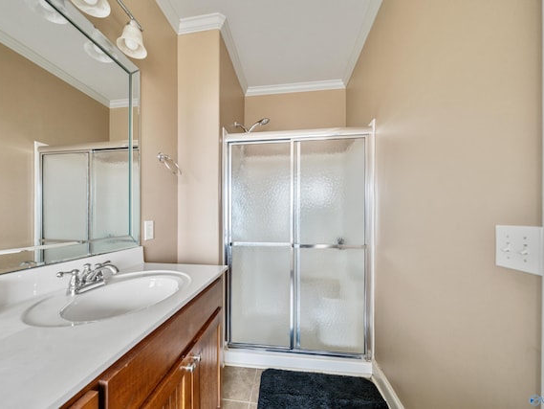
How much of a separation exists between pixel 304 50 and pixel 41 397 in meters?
2.34

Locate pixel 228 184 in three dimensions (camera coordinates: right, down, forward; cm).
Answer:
(-35, -16, 166)

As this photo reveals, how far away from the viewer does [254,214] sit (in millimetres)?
1681

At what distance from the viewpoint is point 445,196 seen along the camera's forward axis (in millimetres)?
821

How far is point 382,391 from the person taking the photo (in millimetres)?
1343

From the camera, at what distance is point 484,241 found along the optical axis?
673 mm

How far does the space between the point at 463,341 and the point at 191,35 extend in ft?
7.35

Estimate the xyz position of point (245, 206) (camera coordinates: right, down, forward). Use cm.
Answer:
(-22, 2, 168)

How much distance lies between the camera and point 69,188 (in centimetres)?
82

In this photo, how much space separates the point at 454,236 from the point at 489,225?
0.13 meters

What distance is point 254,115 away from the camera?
2459 mm

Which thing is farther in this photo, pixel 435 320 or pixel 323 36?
pixel 323 36

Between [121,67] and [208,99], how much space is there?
550mm

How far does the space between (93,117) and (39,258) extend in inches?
24.8

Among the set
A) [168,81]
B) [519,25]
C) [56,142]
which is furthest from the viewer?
[168,81]

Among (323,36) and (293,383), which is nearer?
(293,383)

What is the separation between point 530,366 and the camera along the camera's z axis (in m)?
0.56

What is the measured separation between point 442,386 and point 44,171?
1.68 metres

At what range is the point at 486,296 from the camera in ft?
2.18

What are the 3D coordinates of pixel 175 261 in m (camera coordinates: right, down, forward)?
(-0.69, 0.40, 1.47)

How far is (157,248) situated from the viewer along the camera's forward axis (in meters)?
1.29

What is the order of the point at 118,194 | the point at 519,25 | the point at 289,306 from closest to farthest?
the point at 519,25
the point at 118,194
the point at 289,306

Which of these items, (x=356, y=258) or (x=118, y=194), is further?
(x=356, y=258)
